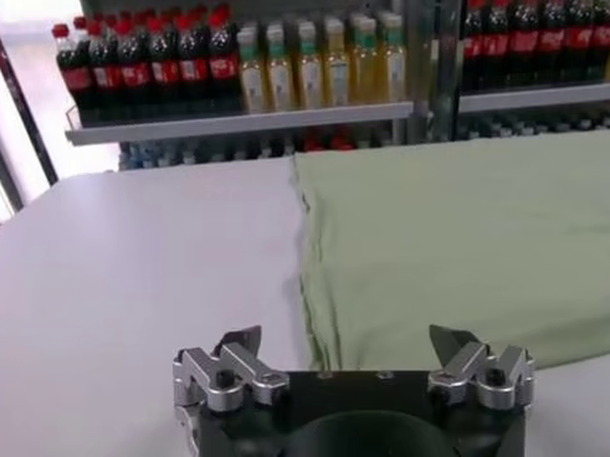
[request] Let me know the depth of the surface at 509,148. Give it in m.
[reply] Around 0.531 metres.
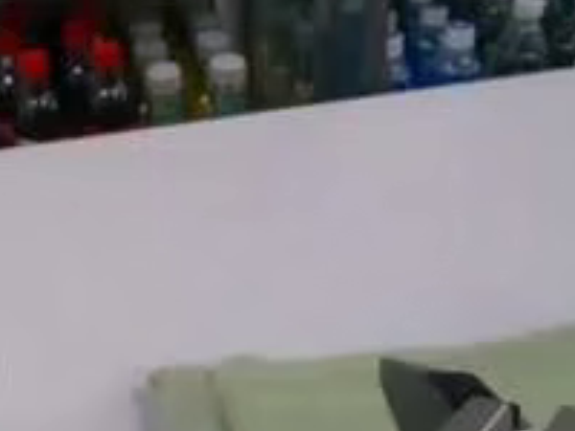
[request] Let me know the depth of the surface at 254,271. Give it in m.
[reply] Around 0.345 metres.
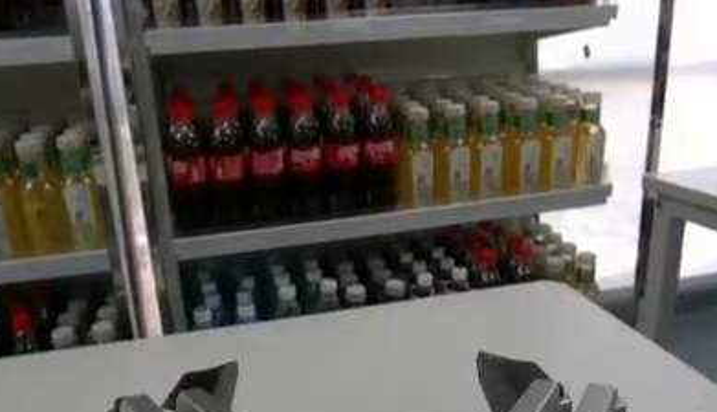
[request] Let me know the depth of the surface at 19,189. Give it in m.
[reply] Around 1.027 metres.
